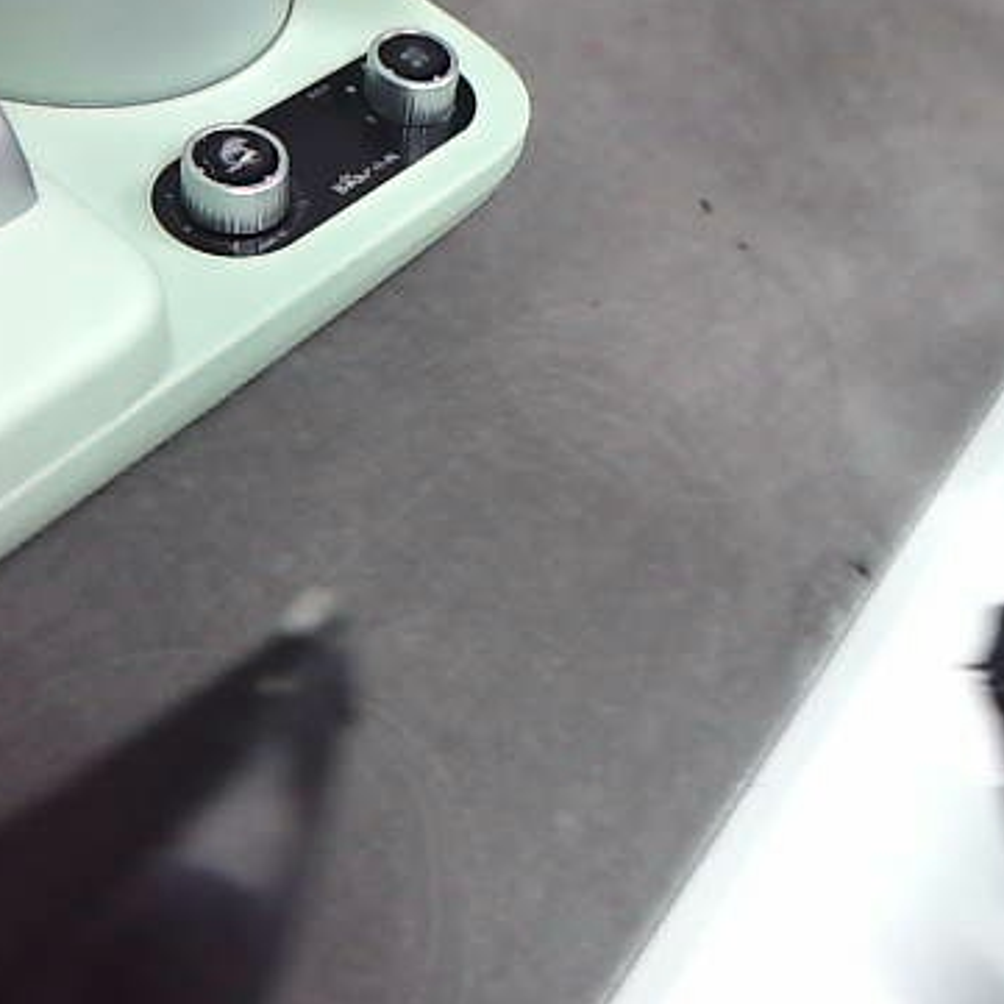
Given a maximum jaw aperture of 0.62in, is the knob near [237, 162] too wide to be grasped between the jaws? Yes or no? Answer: yes
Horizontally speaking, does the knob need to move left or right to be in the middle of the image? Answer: right
